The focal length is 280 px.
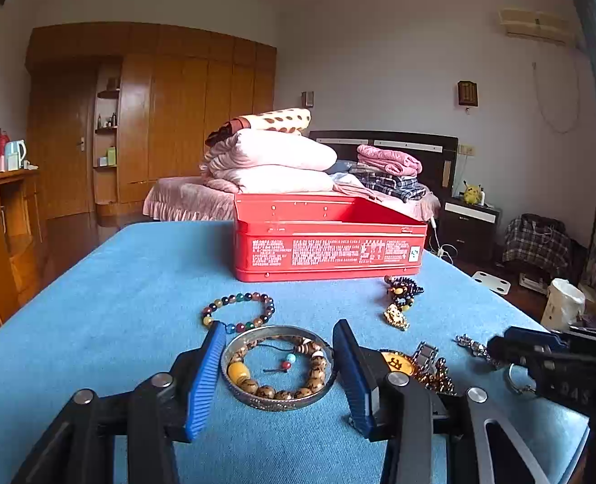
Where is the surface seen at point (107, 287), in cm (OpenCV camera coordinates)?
(-21.3, 4.9, 25.7)

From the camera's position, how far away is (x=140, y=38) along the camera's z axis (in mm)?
2346

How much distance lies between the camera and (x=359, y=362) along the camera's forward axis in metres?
0.081

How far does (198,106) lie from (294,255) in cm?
366.9

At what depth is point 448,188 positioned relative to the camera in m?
2.306

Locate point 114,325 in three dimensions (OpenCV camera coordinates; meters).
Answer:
(-0.159, 0.072, 0.195)

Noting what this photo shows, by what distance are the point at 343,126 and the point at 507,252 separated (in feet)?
7.536

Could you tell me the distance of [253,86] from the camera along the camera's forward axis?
11.969 feet

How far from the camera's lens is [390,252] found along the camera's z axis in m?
0.335

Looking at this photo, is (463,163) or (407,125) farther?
(407,125)

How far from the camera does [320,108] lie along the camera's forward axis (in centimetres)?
334.2

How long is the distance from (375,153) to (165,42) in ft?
9.886

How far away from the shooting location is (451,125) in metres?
2.203

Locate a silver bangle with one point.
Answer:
[277,399]

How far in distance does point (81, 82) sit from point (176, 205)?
2.841 m

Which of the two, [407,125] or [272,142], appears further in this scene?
[407,125]

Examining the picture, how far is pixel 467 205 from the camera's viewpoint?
192.0cm

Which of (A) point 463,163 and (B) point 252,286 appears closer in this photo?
(B) point 252,286
